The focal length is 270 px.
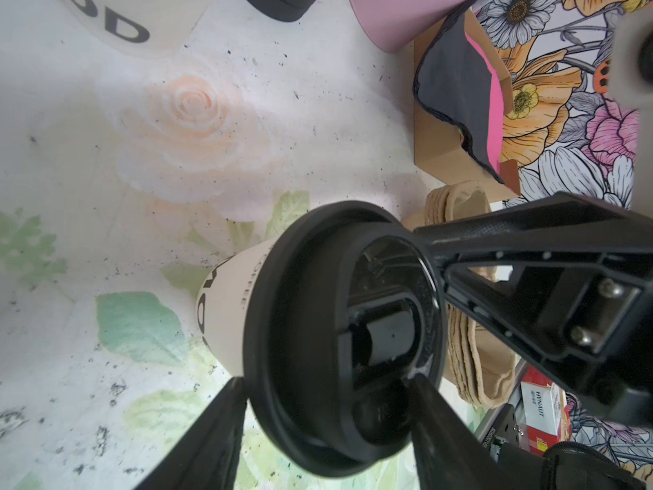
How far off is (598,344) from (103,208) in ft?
0.742

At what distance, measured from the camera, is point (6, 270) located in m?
0.117

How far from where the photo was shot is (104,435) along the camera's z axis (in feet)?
0.433

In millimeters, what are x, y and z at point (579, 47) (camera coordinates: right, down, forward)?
(472, -346, 495)

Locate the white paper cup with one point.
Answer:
(227, 313)

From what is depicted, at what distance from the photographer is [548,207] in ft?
0.439

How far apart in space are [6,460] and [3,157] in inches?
4.55

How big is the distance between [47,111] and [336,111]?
192 millimetres

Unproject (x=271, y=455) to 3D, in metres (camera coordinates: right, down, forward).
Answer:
(-0.037, 0.133, 0.190)

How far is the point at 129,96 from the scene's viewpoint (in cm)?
14.8

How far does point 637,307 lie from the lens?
0.329ft

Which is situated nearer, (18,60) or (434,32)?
(18,60)

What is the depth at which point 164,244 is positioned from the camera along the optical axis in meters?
0.154

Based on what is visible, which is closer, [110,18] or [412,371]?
[412,371]

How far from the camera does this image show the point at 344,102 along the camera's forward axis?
0.839 feet

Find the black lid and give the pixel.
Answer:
[306,339]

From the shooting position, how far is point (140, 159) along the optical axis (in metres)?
0.149

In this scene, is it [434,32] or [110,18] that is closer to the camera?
[110,18]

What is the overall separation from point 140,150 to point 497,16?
764mm
